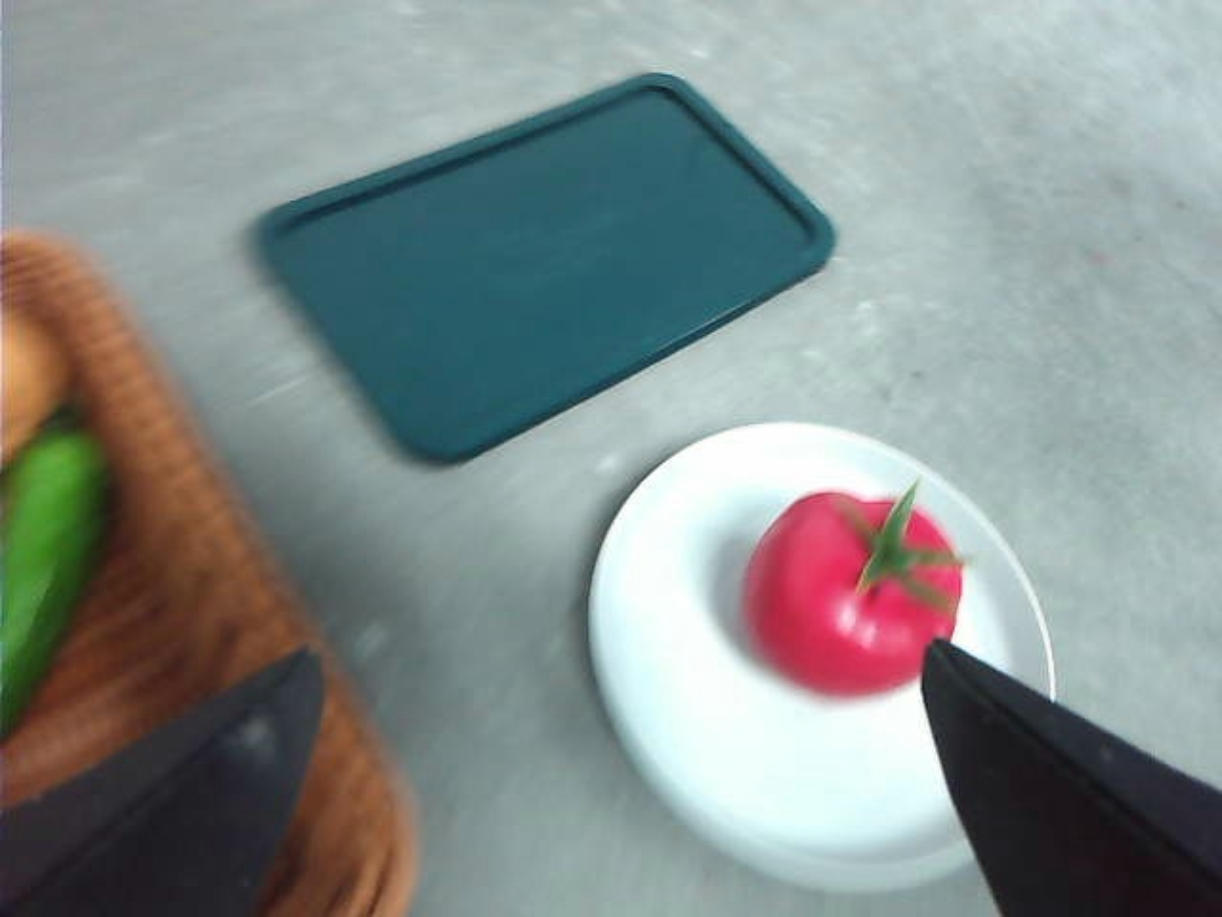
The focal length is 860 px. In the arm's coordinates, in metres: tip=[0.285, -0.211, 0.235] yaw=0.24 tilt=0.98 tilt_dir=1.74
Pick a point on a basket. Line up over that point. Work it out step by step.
Basket: at (174, 650)
Spot straight below the gripper: (562, 908)
Offset right in the image ≈ -0.142 m
Offset up in the image ≈ 0.078 m
Image right, in the arm's axes = (cos(yaw), sin(yaw)) = (cos(0.24), sin(0.24)) = (0.971, 0.238)
Image up, in the arm's axes = (-sin(yaw), cos(yaw)) = (-0.238, 0.971)
Move = offset right · image right + offset up · image up = -0.142 · (0.971, 0.238) + 0.078 · (-0.238, 0.971) = (-0.156, 0.042) m
New position = tip + move = (0.285, -0.211) + (-0.156, 0.042) = (0.129, -0.169) m
Distance to move = √((-0.156)² + 0.042²) = 0.162 m
Lined up before moving (within 0.02 m)? 0.162 ≥ 0.02, so no
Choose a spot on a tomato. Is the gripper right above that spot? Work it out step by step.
Tomato: at (850, 593)
Spot straight below the gripper: (562, 908)
Offset right in the image ≈ 0.093 m
Offset up in the image ≈ 0.089 m
Image right, in the arm's axes = (cos(yaw), sin(yaw)) = (cos(0.24), sin(0.24)) = (0.971, 0.238)
Image up, in the arm's axes = (-sin(yaw), cos(yaw)) = (-0.238, 0.971)
Move = offset right · image right + offset up · image up = 0.093 · (0.971, 0.238) + 0.089 · (-0.238, 0.971) = (0.069, 0.109) m
New position = tip + move = (0.285, -0.211) + (0.069, 0.109) = (0.354, -0.102) m
Distance to move = √(0.069² + 0.109²) = 0.129 m
Lined up (within 0.02 m)? 0.129 ≥ 0.02, so no
